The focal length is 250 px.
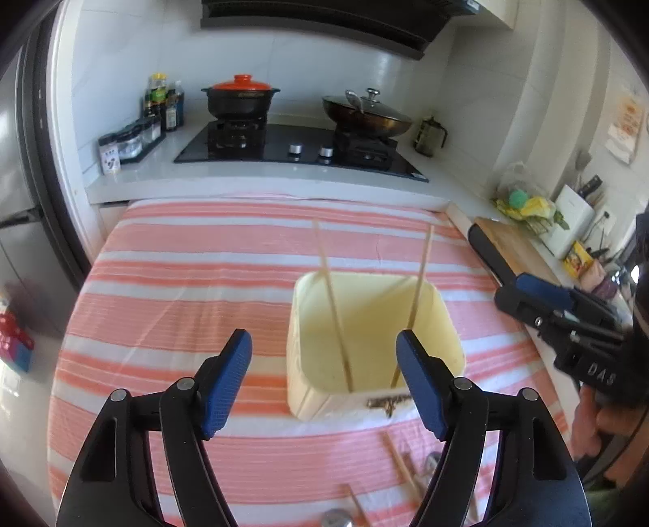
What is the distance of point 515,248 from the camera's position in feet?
1.630

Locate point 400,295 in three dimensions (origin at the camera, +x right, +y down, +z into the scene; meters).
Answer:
(0.089, 0.031, 0.274)

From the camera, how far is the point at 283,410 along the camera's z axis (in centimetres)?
25.1

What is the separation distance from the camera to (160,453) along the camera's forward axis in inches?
6.86

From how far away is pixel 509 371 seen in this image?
1.070 ft

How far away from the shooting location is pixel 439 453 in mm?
229

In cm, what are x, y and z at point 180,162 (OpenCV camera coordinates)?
(-36.2, -27.0, 52.5)

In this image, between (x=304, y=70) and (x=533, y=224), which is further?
(x=304, y=70)

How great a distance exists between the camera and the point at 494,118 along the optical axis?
61.9cm

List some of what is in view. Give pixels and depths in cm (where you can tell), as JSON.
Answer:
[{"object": "spoon", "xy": [336, 516]}, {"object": "lidded wok", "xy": [367, 113], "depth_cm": 60.2}, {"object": "red lid", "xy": [241, 85], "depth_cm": 54.9}, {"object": "pale yellow utensil holder", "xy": [308, 389], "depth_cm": 16.9}]

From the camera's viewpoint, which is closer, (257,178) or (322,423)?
(322,423)

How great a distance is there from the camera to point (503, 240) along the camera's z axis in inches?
20.02

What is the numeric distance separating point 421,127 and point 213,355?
3.820 feet

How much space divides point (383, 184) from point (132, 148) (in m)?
0.703

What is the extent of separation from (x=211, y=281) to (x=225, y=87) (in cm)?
57.0

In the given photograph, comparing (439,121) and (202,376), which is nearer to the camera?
(202,376)

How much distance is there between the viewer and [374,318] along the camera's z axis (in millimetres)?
293

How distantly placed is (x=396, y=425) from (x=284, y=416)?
13.7 centimetres
